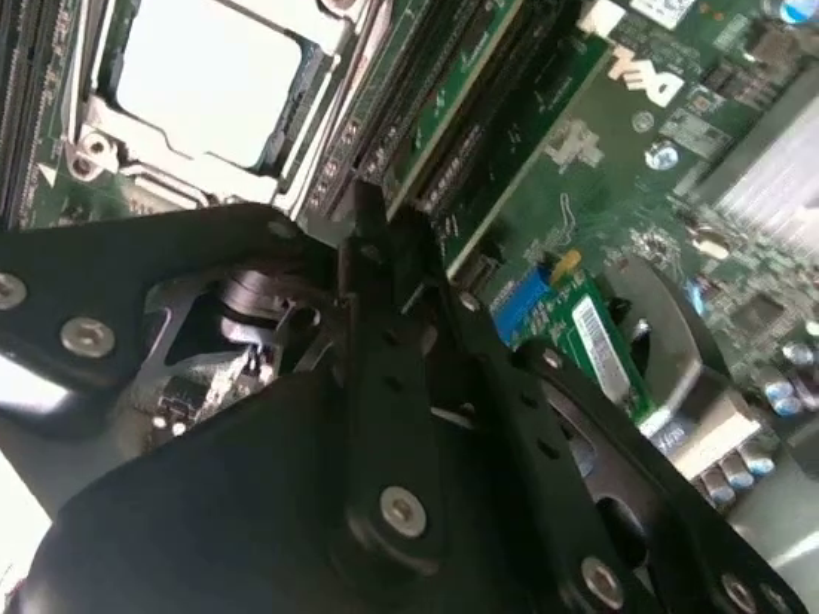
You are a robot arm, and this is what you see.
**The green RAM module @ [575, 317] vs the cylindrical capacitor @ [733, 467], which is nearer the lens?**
green RAM module

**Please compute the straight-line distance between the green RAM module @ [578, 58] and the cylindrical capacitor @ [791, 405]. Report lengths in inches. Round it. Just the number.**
6

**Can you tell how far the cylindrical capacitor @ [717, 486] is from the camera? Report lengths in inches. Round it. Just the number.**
8

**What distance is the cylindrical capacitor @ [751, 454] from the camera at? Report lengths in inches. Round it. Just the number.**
8

